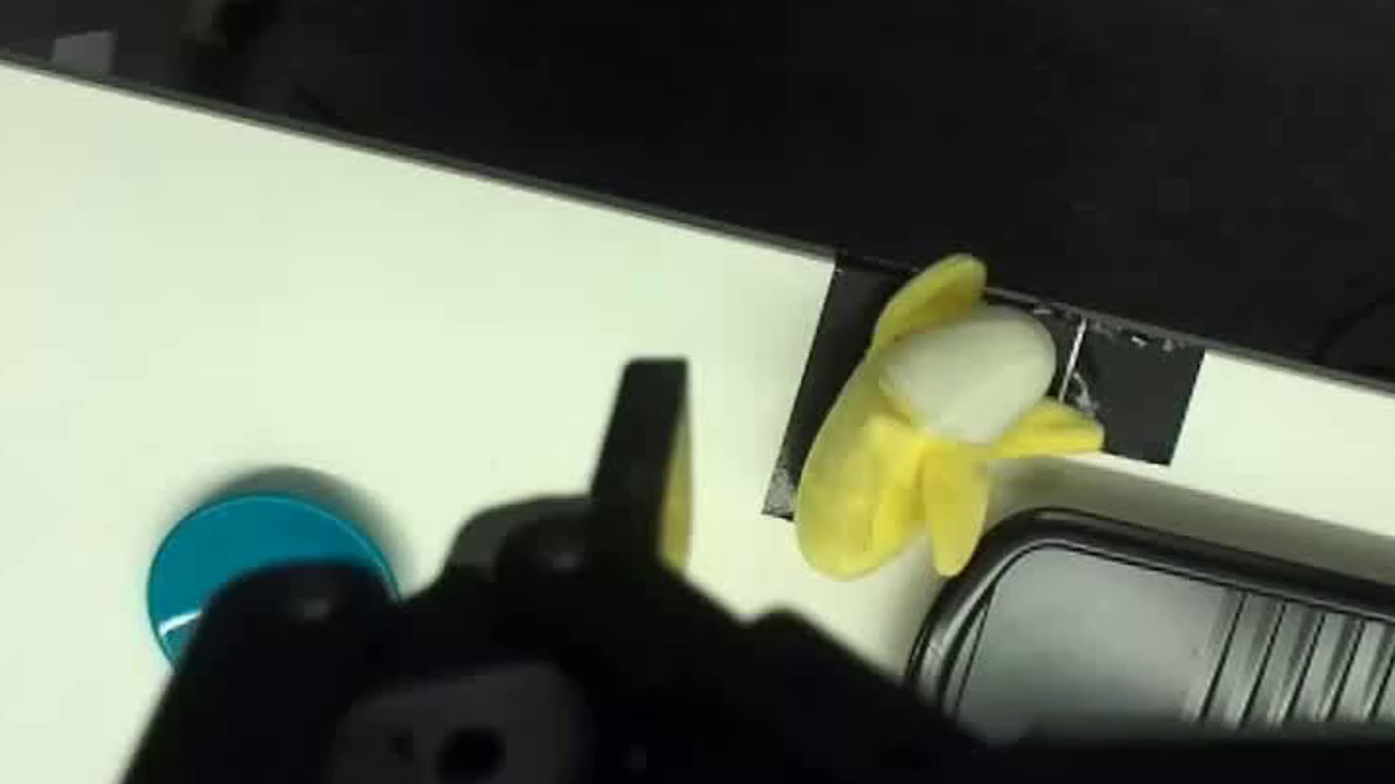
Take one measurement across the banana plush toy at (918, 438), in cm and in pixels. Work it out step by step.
Actual span ≈ 11.9 cm
Endpoints: (796, 541), (1047, 330)
Span in pixels = √((1047 − 796)² + (541 − 330)²) = 328 px
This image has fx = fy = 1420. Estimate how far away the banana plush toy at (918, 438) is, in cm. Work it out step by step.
Distance = focal length × actual span / span in pixels = 1420 × 11.9 / 328 = 51.5 cm
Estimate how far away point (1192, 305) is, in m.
1.35
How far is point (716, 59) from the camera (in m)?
1.33
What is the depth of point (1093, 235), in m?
1.34
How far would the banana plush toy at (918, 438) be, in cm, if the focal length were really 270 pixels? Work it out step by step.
Distance = focal length × actual span / span in pixels = 270 × 11.9 / 328 = 9.8 cm
